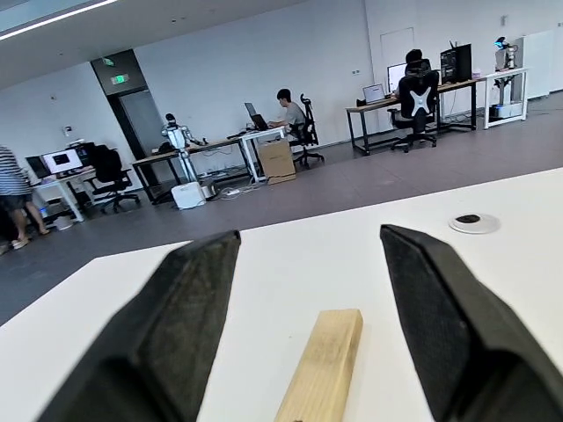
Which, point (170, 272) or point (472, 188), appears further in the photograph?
point (472, 188)

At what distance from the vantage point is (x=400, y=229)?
3.38 inches

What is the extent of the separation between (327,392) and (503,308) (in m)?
0.169

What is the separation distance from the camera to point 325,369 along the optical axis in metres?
0.206

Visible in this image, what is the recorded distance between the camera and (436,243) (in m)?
0.071

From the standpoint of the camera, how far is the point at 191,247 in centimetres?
7.3

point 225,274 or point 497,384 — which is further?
point 225,274

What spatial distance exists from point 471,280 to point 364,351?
0.197m

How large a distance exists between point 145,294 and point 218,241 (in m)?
0.028

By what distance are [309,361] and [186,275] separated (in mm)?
184

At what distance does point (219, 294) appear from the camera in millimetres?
82

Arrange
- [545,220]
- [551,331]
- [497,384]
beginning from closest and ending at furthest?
[497,384] < [551,331] < [545,220]

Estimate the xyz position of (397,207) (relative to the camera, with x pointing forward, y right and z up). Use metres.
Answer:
(0.497, 0.185, 0.033)

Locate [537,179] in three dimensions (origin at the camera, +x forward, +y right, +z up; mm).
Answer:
(469, 424, 80)

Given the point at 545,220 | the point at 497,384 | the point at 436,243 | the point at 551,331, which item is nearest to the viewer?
the point at 497,384

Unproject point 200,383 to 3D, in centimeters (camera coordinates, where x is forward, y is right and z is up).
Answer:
(6.8, -2.5, -4.1)

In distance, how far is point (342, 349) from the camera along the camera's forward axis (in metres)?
0.220

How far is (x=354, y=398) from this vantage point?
197 millimetres

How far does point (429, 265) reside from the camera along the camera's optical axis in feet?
0.214

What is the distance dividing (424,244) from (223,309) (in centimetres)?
6.2

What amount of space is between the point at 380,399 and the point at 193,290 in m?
0.188

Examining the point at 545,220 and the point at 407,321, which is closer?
the point at 407,321

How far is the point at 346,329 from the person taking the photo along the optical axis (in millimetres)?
239
